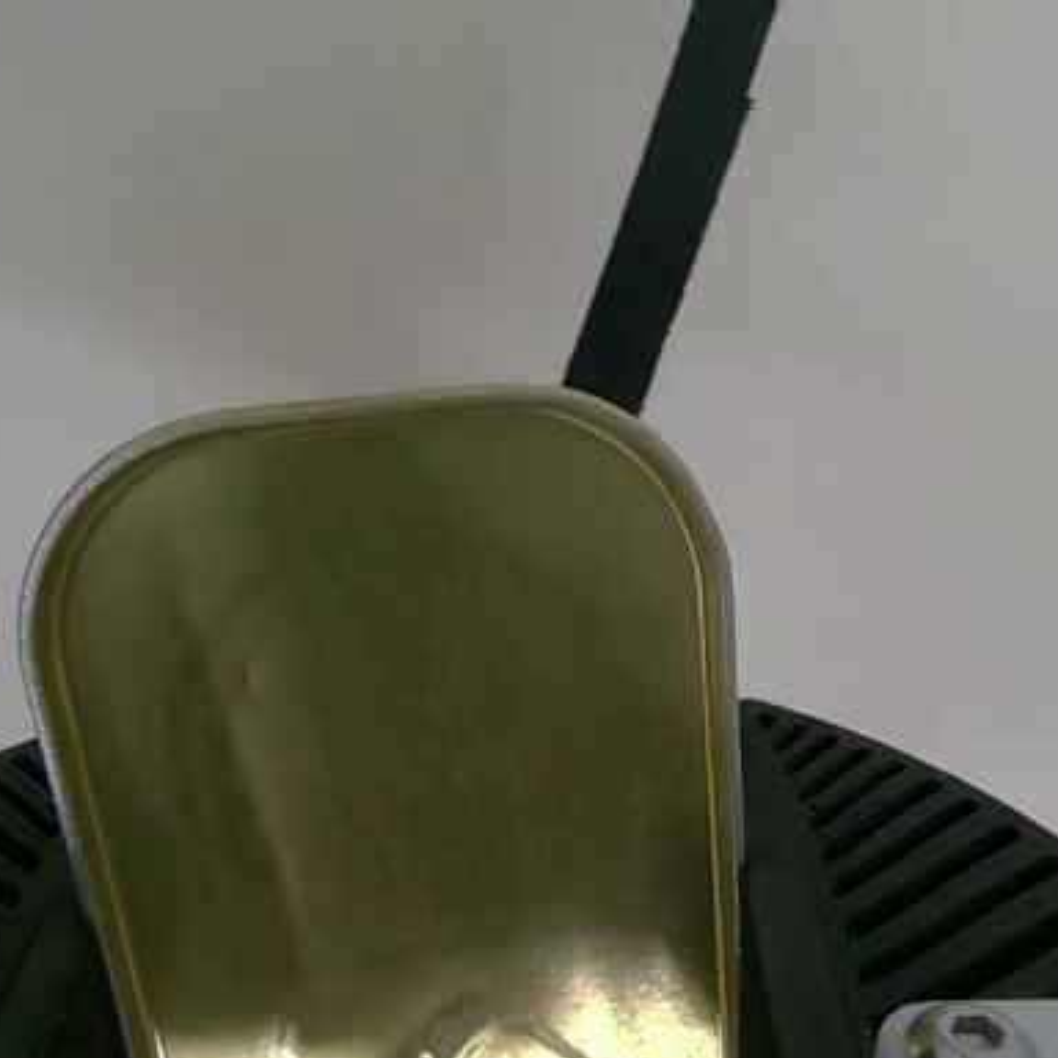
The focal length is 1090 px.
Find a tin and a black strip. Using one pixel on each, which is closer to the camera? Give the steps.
Tin: at (395, 717), depth ≈ 8.9 cm
Black strip: at (681, 208), depth ≈ 23.9 cm
Comparison: 8.9 < 23.9
Closer: tin
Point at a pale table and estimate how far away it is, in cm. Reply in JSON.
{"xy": [141, 249], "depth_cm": 22.0}
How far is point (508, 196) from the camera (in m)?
0.232
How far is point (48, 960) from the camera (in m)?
0.081
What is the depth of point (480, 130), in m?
0.230
